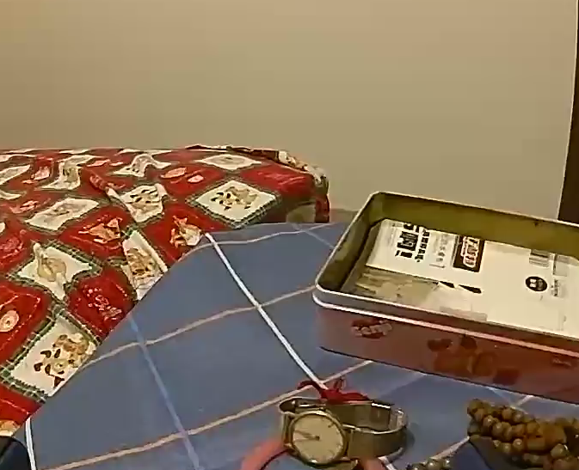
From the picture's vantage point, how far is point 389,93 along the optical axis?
4.772 ft

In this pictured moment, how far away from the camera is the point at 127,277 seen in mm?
453

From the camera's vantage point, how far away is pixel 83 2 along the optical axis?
1.631m

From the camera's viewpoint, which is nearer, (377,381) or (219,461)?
(219,461)

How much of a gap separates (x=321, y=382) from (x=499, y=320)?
0.470 feet

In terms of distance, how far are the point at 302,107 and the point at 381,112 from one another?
0.241 metres

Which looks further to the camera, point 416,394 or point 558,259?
point 558,259

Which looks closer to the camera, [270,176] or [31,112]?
[270,176]

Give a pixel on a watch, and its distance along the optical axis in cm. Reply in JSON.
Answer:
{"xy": [333, 433], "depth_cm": 26.0}

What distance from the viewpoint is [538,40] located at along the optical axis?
1226mm

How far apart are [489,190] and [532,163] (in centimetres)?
15.6

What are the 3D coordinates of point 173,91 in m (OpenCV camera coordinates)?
(-0.377, -0.484, 1.694)

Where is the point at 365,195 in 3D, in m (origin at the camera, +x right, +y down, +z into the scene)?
(0.235, -0.124, 1.634)

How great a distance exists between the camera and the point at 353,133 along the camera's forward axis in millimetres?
1553

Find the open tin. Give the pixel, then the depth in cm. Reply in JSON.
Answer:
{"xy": [468, 290], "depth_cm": 39.6}

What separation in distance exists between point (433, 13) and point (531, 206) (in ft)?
2.023

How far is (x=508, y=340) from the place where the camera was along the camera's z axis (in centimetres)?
29.1

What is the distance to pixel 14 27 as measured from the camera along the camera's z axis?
1.776 metres

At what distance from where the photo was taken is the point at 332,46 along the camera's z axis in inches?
57.02
